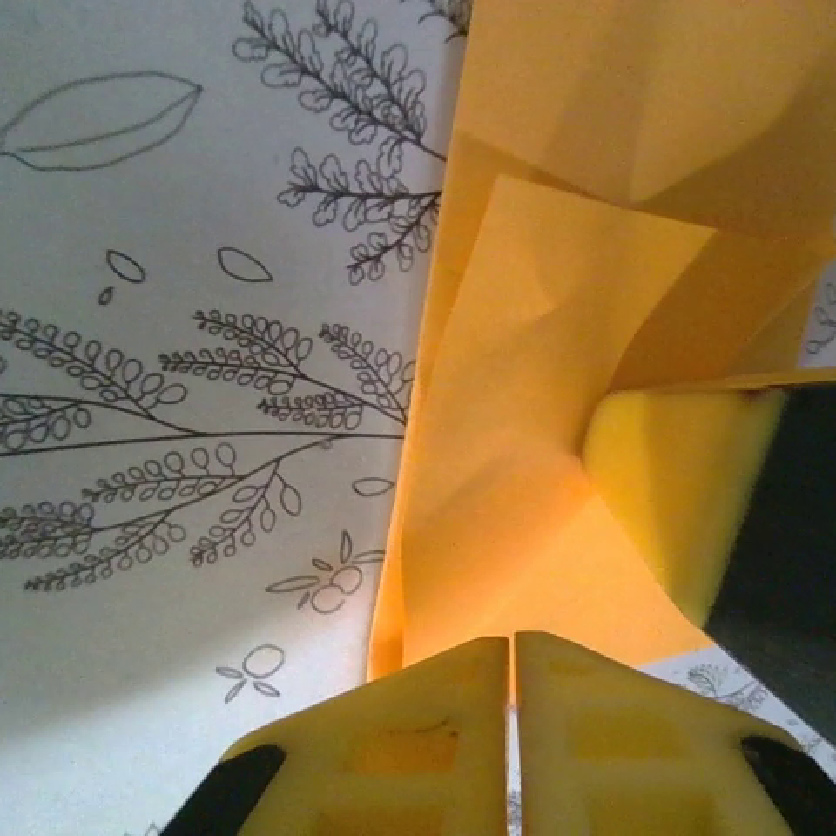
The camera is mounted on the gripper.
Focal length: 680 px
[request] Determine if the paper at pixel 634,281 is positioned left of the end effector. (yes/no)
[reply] no
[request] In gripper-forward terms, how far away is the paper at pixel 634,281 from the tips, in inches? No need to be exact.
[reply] 2
